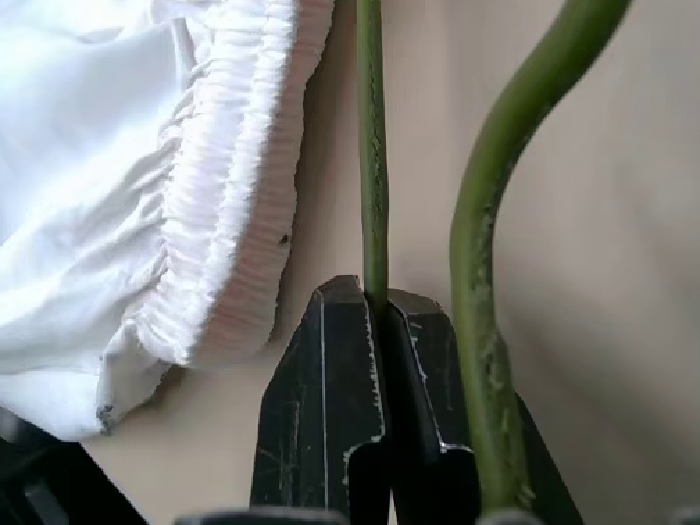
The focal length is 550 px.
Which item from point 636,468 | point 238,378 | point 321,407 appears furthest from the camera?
point 238,378

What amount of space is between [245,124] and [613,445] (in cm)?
9.0

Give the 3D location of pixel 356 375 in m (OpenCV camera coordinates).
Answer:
(0.001, 0.013, 0.064)

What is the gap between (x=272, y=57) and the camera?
0.109m

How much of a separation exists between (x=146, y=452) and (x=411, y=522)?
11.0 centimetres

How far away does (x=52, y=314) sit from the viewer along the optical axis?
141 mm

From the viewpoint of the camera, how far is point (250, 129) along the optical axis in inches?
4.38

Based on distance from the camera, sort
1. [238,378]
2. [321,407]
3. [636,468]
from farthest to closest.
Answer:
[238,378] → [636,468] → [321,407]

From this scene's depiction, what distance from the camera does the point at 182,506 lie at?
14.2 cm

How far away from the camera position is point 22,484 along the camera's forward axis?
320 mm

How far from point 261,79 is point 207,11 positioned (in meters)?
0.024

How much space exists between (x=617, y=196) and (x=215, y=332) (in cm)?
7.9

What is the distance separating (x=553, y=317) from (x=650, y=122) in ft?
0.117

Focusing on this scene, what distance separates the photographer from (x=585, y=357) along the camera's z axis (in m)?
0.095

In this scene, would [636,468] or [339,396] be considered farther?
[636,468]

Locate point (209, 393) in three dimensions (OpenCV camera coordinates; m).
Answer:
(-0.035, 0.033, 0.135)

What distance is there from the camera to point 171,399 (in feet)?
0.466

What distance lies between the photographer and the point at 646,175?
91mm

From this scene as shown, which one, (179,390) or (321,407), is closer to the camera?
(321,407)

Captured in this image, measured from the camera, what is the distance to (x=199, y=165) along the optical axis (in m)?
0.117

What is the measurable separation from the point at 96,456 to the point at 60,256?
6.2 cm

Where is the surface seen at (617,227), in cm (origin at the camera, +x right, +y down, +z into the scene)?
(4.5, -0.6, 9.3)
